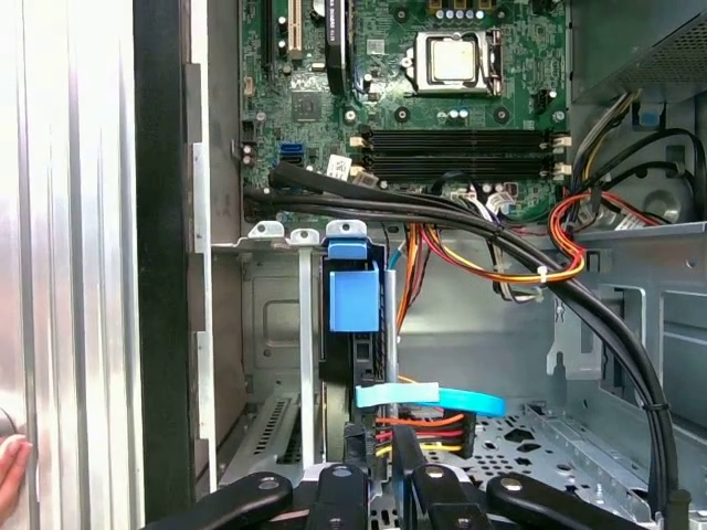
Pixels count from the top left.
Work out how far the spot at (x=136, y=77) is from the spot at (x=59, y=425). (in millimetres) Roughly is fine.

Looks like 306 mm.

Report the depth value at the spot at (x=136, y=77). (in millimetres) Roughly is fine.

Its depth is about 167 mm.

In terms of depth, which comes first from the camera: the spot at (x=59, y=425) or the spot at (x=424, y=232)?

That would be the spot at (x=424, y=232).

